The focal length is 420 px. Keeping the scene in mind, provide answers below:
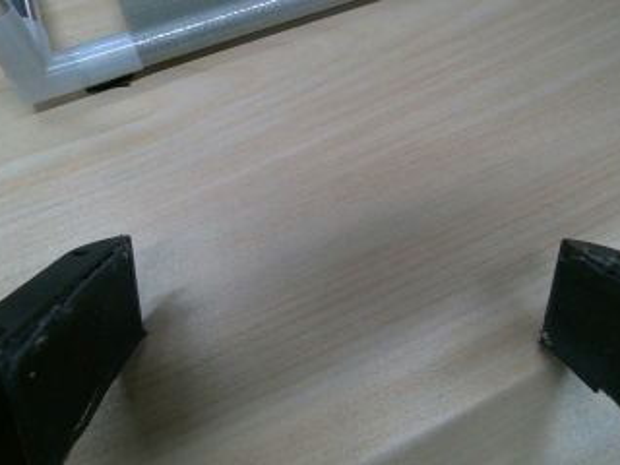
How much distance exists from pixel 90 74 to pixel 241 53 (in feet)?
0.156

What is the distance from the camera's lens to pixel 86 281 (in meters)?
0.071

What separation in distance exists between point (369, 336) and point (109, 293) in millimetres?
59

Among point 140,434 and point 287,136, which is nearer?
point 140,434

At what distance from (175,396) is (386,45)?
0.126 metres

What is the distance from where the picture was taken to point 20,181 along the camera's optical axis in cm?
11.9

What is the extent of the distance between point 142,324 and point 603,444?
11.0 cm

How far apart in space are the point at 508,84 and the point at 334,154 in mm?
64

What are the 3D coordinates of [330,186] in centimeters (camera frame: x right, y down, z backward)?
(0.6, -1.3, -12.1)

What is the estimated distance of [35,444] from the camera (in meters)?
0.060

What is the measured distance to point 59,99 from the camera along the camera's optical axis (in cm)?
13.1

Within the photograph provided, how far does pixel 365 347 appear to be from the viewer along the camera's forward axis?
0.102 metres

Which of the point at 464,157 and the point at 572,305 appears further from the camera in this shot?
the point at 464,157

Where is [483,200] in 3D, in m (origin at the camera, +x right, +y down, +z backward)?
(0.049, -0.009, -0.120)

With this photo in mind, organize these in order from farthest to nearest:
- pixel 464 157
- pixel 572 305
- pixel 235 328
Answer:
pixel 464 157 → pixel 235 328 → pixel 572 305

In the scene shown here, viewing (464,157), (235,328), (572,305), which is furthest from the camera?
(464,157)

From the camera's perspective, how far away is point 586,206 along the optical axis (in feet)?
0.393

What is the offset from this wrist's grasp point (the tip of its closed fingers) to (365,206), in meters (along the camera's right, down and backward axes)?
(0.007, -0.015, -0.004)

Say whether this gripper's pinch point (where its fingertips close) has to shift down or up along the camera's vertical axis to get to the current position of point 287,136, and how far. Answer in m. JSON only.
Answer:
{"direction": "up", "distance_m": 0.037}

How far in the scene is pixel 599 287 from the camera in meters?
0.074

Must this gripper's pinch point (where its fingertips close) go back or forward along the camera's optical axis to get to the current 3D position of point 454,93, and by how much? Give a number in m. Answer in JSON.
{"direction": "forward", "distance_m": 0.022}

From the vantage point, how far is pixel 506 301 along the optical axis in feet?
0.353

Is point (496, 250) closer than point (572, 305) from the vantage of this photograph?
No

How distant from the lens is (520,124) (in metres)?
0.131

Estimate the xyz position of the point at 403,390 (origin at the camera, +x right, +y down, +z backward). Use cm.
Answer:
(2.2, 3.7, -9.8)

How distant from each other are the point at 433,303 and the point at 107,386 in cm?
7.6

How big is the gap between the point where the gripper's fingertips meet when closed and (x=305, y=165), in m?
0.030
